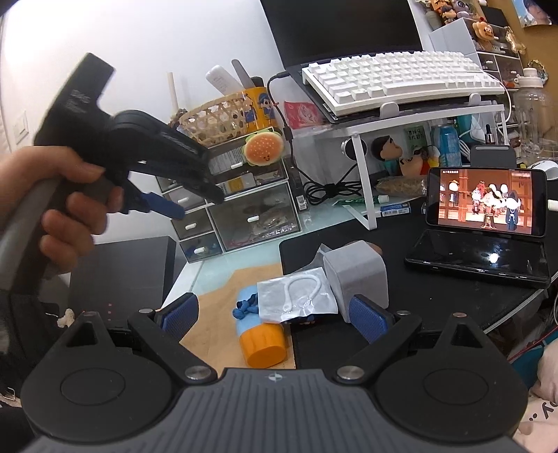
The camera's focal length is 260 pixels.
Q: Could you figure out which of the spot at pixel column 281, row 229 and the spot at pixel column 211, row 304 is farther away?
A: The spot at pixel column 281, row 229 is the more distant one.
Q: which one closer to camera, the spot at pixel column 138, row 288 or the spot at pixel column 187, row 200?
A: Looks like the spot at pixel column 187, row 200.
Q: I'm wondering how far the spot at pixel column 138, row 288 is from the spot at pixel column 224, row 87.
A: Straight line: 45.7 cm.
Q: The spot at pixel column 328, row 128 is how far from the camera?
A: Depth: 37.9 cm.
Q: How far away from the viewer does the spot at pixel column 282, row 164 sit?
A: It's about 41.7 cm away.
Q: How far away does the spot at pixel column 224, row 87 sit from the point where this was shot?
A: Roughly 43.0 cm.
